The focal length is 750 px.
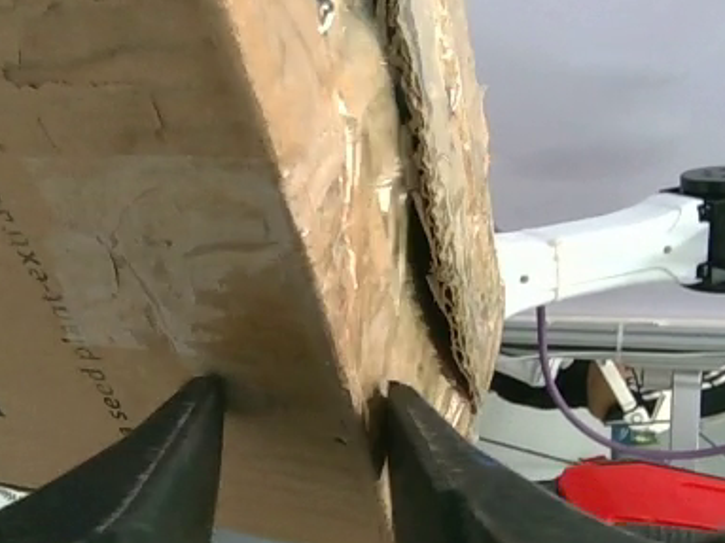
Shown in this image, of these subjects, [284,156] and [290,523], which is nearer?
[284,156]

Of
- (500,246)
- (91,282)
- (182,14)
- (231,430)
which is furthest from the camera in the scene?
(500,246)

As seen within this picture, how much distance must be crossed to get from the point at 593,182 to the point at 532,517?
73.7 cm

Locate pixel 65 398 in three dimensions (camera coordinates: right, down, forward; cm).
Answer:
(-6.8, 2.9, 16.4)

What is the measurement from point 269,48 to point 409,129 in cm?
5.8

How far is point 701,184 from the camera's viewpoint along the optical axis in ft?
1.896

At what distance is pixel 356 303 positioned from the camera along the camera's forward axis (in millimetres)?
133

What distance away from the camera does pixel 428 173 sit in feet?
0.518

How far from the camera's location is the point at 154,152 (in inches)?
4.22

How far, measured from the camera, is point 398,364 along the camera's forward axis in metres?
0.154

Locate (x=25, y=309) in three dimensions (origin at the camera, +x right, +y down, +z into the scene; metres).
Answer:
(-0.068, 0.008, 0.145)

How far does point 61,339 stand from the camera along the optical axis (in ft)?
0.488

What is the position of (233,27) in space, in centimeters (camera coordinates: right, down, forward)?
(-1.6, -3.0, 9.2)

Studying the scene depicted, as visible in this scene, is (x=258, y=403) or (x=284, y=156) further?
(x=258, y=403)

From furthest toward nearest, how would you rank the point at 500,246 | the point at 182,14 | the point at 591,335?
1. the point at 591,335
2. the point at 500,246
3. the point at 182,14

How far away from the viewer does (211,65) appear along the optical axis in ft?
0.311

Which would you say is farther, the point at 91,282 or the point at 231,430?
the point at 91,282

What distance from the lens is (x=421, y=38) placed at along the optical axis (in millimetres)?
151

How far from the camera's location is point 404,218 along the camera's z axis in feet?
0.519

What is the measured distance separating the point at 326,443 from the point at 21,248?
2.69 inches

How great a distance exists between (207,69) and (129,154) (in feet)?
0.071
